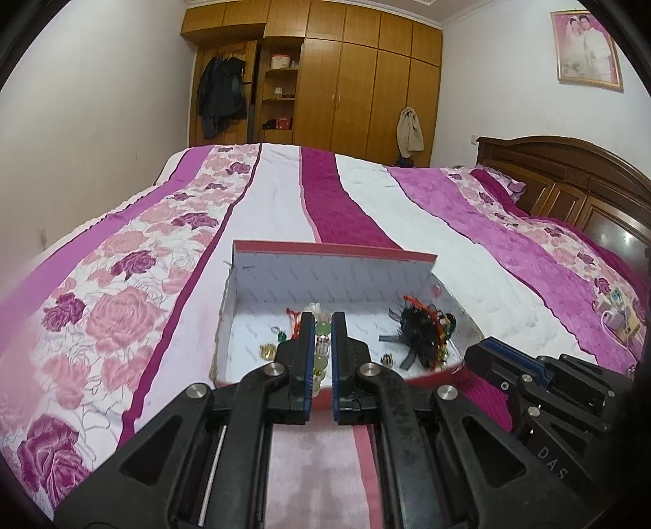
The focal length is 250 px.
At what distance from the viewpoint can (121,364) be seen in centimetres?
18.4

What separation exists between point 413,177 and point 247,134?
2.21 meters

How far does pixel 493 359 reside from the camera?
0.11 metres

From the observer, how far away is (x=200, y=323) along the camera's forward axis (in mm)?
260

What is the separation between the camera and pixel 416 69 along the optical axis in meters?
2.04

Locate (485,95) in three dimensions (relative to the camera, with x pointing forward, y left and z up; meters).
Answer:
(1.518, -1.475, 1.472)

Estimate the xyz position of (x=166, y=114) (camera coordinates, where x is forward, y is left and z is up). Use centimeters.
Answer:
(193.6, 163.6, 152.7)

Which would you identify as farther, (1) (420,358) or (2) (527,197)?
(2) (527,197)

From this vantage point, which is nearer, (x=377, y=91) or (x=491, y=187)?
(x=491, y=187)

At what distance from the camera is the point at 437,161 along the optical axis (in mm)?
2428

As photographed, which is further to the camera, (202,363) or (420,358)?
(420,358)

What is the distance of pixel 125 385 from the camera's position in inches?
6.48

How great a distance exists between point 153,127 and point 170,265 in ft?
7.80

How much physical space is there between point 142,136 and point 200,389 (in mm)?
2515

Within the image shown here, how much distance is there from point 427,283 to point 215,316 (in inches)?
11.53

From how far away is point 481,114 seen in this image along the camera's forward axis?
162.2 centimetres

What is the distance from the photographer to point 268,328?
0.28 metres
